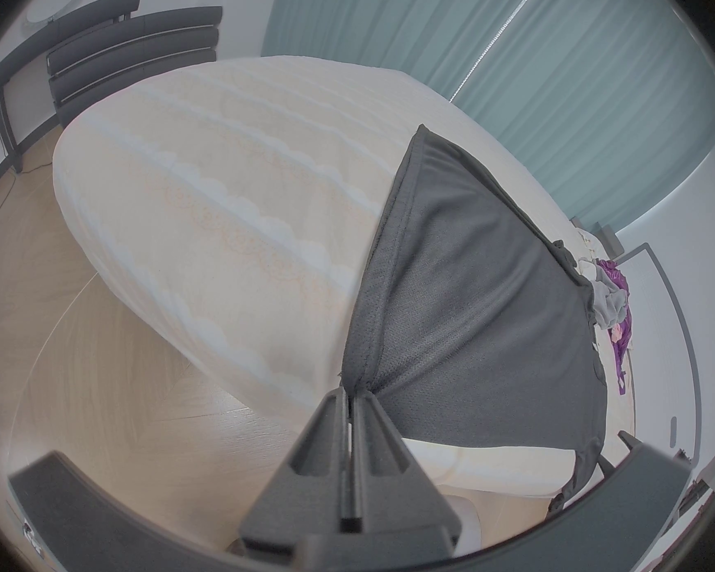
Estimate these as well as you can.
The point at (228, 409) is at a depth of 0.39 m.
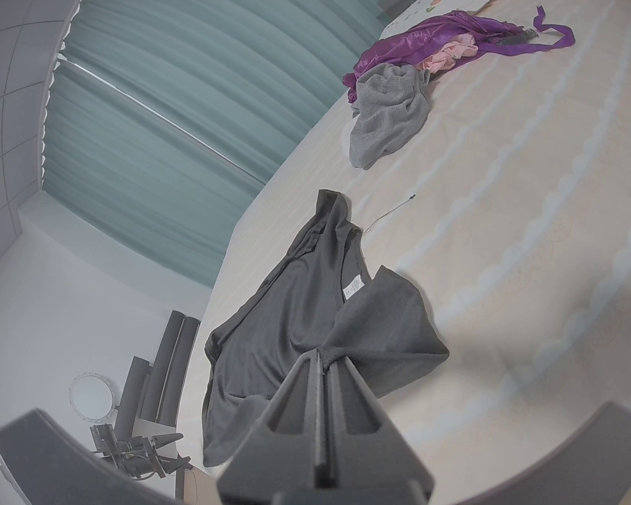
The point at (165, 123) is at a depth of 1.23 m.
